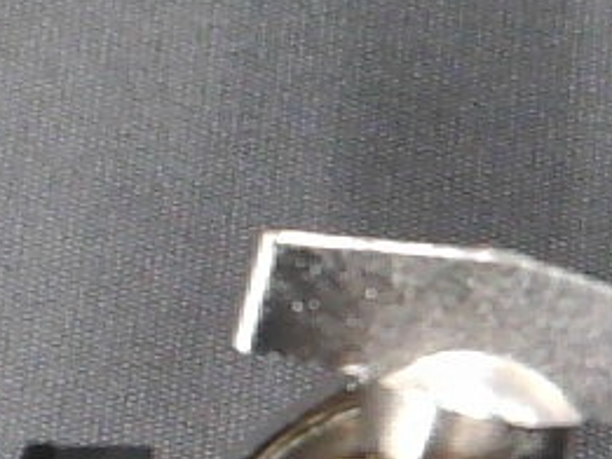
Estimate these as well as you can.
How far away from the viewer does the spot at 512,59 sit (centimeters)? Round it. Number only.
30

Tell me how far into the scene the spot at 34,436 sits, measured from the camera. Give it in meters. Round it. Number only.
0.30

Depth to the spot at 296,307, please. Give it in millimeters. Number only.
102

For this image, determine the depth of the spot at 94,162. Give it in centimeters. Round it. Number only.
30

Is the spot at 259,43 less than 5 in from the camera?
no

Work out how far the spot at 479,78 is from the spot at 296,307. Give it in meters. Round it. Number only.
0.21

